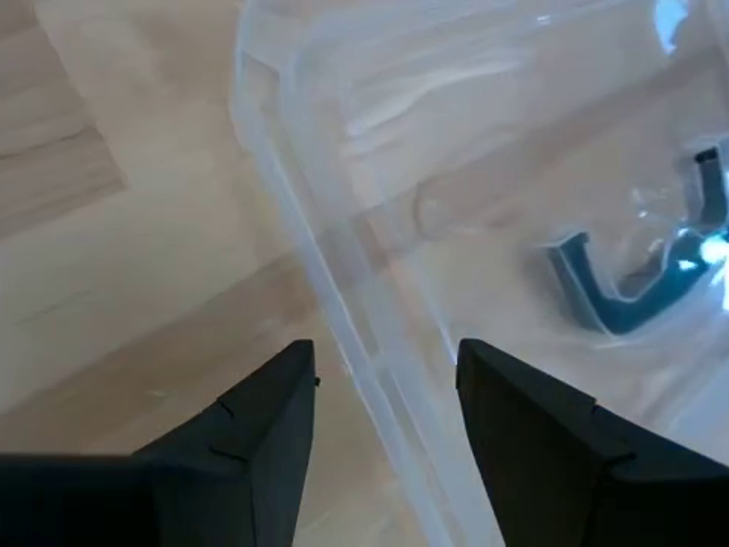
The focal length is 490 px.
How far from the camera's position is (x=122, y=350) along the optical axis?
9.6 cm

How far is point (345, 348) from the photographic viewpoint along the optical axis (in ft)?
0.403

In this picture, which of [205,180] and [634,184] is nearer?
[205,180]

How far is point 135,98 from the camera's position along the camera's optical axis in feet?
0.335

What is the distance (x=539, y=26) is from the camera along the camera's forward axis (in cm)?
17.1

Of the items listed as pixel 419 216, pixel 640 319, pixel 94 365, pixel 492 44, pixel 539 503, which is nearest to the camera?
pixel 539 503

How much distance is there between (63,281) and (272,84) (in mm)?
66

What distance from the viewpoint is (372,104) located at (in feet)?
0.438

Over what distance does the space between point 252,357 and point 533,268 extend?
0.094 metres

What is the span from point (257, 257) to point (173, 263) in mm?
19

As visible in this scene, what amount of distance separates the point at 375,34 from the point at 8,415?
0.413 feet

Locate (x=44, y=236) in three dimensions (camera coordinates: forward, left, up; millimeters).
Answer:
(91, 63, 7)

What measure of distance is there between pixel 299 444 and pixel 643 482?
0.177 ft

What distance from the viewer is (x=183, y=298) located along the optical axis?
0.103m

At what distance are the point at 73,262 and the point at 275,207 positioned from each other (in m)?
0.045

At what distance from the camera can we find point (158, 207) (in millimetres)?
103

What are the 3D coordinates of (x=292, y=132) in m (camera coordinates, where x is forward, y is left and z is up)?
(0.120, 0.018, 0.035)

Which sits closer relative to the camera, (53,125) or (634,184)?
(53,125)

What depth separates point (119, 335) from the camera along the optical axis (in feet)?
0.316

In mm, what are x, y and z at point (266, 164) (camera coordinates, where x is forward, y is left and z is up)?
(116, 24, 26)

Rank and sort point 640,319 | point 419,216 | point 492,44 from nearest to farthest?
point 419,216, point 492,44, point 640,319

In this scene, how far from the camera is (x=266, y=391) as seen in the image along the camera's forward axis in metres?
0.077

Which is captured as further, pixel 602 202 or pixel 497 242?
pixel 602 202
